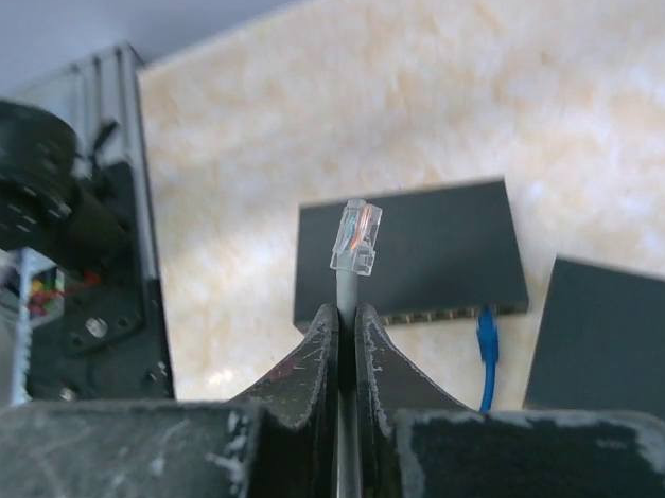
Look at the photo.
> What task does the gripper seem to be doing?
It seems to be holding a network cable to plug it into a port on the dark box.
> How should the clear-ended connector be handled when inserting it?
line it up and push gently
> how much further is the point at (38, 308) than the point at (355, 254) from the cam
No need to be exact.
The point at (38, 308) is 279 mm farther back.
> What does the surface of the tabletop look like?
mottled cream and tan
> Range to the plug at (356, 236)? No need to be exact.
Maybe 139 mm.
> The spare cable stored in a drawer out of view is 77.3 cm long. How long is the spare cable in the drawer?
The spare cable is 77.3 cm long.
